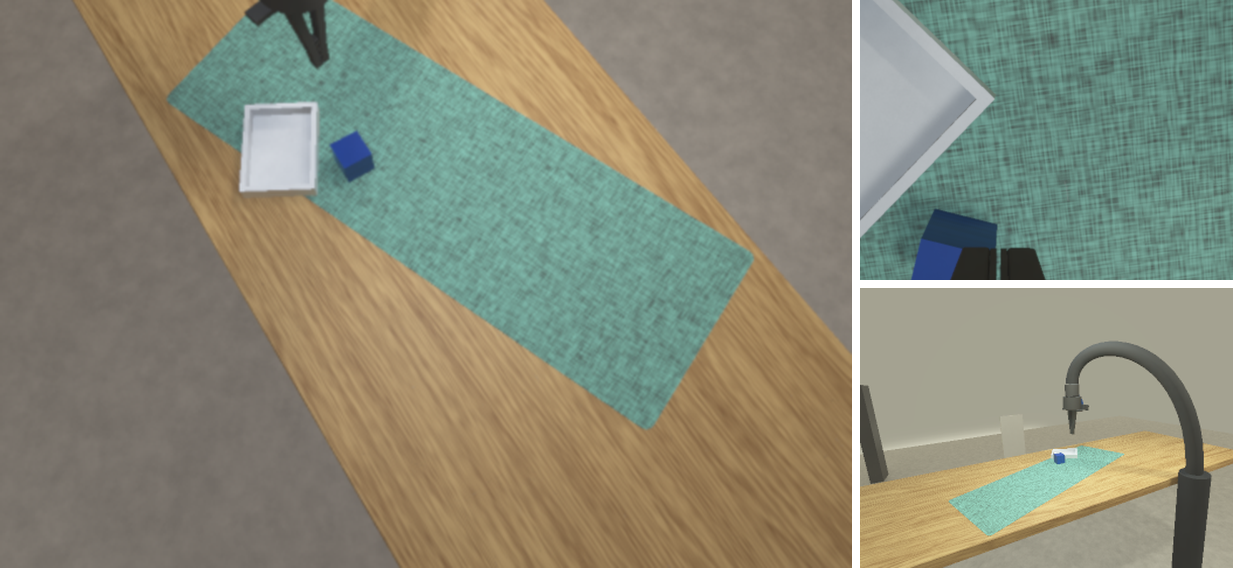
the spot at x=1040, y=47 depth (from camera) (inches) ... 8.2
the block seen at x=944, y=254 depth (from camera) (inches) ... 7.5
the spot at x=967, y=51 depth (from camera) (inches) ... 8.0
